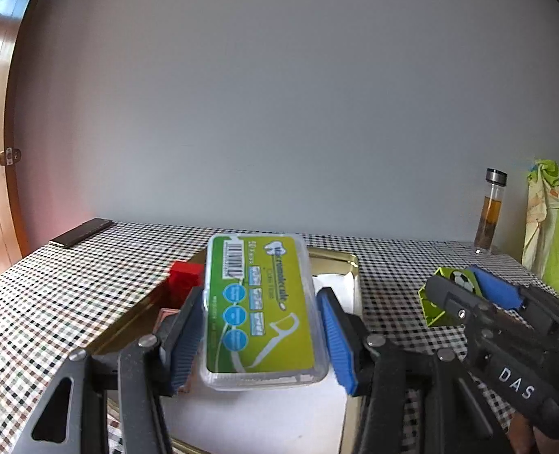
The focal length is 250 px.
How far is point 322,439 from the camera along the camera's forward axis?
4.85 inches

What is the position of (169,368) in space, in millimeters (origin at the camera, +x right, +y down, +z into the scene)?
(-34, 45, 64)

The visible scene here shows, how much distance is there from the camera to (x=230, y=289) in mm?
104

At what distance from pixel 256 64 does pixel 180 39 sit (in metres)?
0.188

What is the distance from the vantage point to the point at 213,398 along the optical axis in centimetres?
15.2

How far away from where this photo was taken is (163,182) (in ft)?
1.664

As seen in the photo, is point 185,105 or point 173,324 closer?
point 173,324

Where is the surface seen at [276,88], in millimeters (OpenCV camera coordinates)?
(-3, -275, 442)

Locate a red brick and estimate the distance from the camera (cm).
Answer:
(184,277), 21.6 cm

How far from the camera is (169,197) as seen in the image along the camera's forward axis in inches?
20.38

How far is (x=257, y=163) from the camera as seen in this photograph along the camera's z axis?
0.493 m

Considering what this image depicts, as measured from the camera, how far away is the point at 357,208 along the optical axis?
1.699 ft

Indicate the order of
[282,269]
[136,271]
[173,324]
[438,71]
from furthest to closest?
1. [438,71]
2. [136,271]
3. [282,269]
4. [173,324]

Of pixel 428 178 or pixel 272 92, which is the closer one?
pixel 272 92

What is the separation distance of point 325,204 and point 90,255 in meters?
0.469

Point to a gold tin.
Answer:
[352, 277]

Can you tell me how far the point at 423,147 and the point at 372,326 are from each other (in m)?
0.419

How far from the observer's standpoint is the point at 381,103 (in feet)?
1.455

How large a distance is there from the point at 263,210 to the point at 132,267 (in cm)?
28.8

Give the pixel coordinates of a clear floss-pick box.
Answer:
(261, 305)
